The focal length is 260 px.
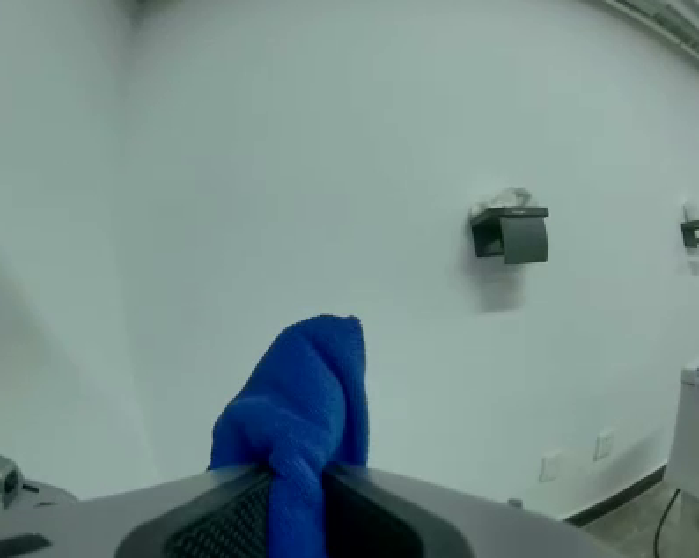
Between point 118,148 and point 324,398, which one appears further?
point 118,148

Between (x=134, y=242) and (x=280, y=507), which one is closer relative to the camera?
(x=280, y=507)

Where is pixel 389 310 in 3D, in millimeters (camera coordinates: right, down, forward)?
(103, 78, 676)

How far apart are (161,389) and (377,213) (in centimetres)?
81.2

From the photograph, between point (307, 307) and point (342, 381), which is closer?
point (342, 381)

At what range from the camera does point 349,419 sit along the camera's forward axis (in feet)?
0.348

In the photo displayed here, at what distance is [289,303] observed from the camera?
0.673 meters

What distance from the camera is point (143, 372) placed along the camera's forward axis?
0.633 m

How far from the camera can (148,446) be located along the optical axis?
59.1 cm

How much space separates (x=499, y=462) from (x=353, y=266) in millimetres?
705

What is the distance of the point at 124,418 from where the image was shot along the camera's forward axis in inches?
21.02

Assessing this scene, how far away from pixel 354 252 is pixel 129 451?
88.2 cm

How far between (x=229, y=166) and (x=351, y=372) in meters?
0.783

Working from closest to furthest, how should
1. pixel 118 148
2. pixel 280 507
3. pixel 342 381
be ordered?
pixel 280 507 → pixel 342 381 → pixel 118 148

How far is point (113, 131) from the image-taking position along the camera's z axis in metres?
0.707

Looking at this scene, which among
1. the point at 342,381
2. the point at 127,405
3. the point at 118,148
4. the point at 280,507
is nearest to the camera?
the point at 280,507

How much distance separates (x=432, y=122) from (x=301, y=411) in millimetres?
858

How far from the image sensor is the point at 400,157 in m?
0.724

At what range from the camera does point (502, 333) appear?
26.70 inches

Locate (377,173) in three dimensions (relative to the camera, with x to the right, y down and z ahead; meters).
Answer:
(0.079, -0.281, 0.717)

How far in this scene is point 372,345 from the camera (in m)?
0.665

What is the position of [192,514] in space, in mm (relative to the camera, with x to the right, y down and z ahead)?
(-38, 59, 43)

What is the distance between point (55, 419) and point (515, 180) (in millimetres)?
1349
